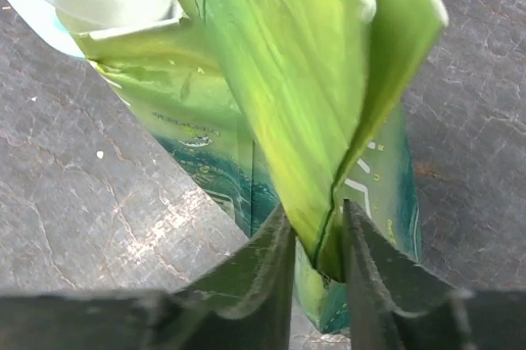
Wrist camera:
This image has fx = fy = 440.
The distance separating the green bag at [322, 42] from the fingertips is 0.06 metres.
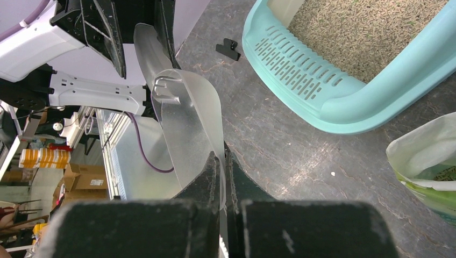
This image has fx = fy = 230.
The distance separating the green printed plastic bag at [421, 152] from the fingertips is 0.14 metres.
